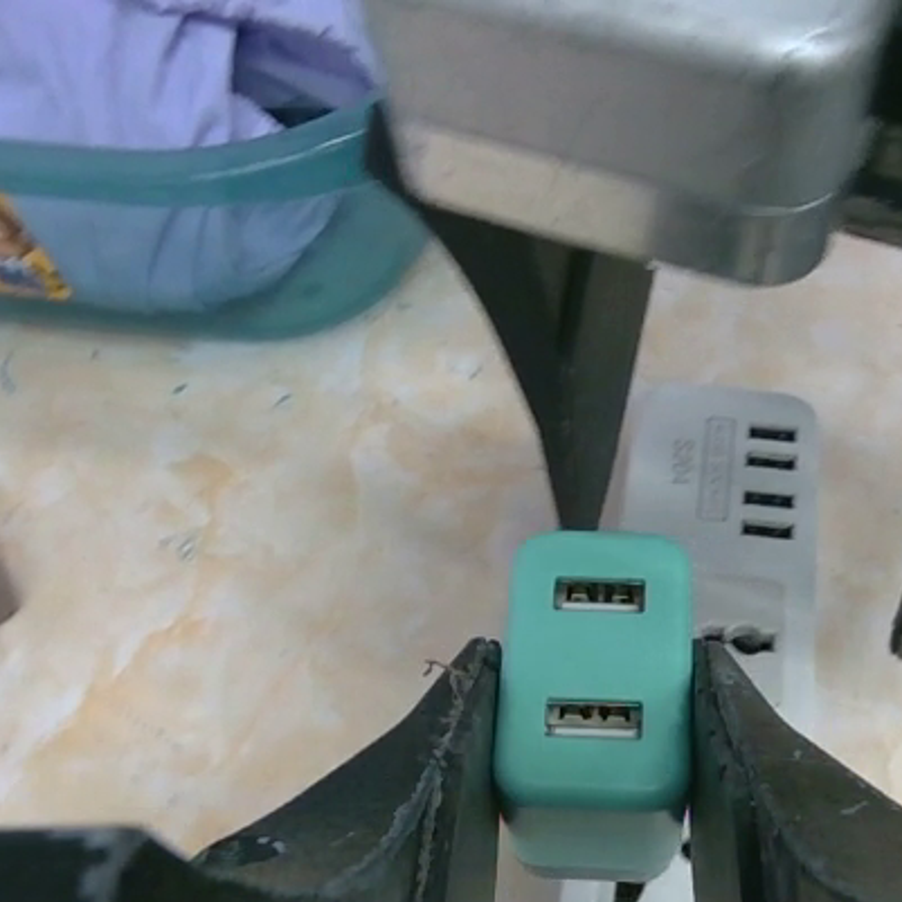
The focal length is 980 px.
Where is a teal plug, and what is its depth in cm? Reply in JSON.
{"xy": [597, 651], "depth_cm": 12.9}
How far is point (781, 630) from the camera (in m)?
0.22
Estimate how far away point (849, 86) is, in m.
0.07
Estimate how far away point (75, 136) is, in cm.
30.3
